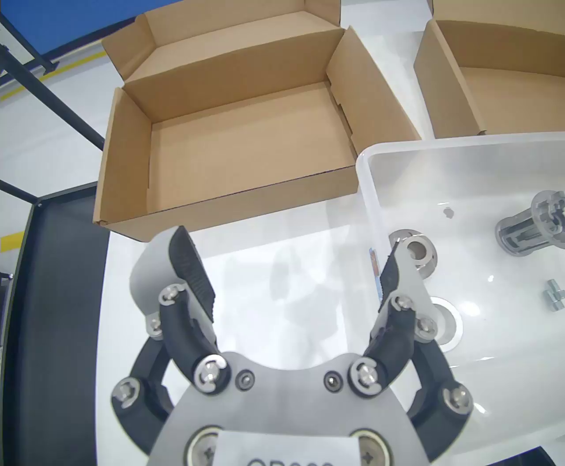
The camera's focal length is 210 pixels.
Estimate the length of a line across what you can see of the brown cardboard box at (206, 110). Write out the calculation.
Physical span ≈ 32.0 cm
Edges: (106, 134), (379, 71)
Apparent span = √((379 - 106)² + (134 - 71)²) = 280 px
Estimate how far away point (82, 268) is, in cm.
49.9
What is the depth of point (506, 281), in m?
0.21
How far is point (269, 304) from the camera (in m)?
0.23
